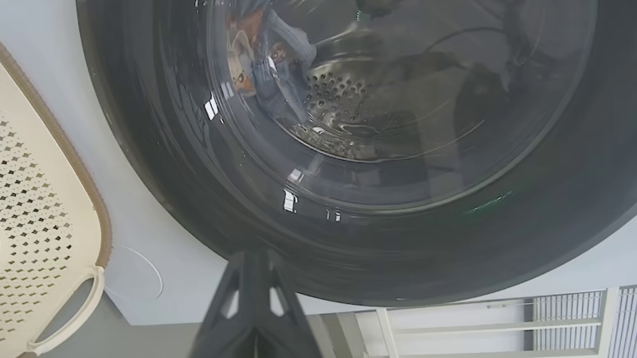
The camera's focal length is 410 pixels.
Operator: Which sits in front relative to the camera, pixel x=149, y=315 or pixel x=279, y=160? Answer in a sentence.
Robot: Pretty sure it's pixel x=279, y=160.
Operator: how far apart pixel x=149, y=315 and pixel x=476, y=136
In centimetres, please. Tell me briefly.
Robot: About 44.5 centimeters, straight-line.
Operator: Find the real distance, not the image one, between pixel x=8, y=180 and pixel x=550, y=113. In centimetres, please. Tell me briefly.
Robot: Around 49.9 centimeters, point to point.
